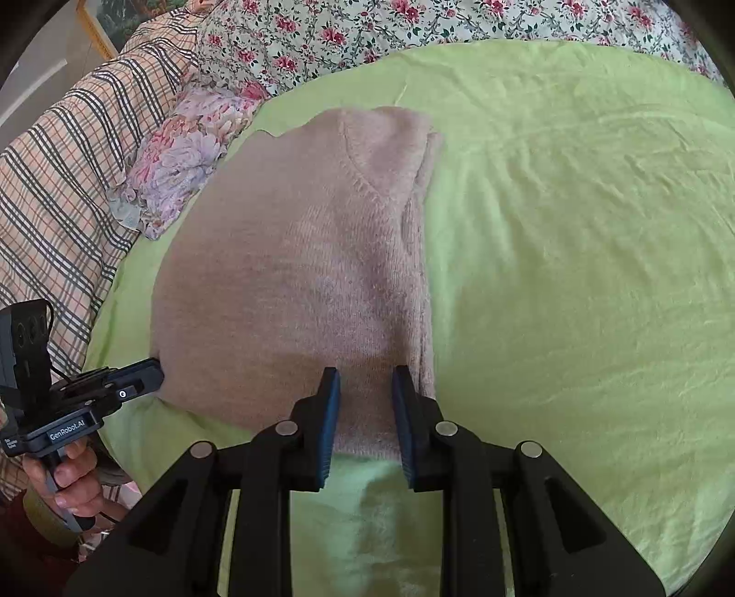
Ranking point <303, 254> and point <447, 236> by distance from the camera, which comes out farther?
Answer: point <447, 236>
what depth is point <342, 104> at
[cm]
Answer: approx. 36.5 cm
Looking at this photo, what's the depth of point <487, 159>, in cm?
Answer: approx. 20.9 cm
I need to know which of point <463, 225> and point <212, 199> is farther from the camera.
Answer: point <212, 199>
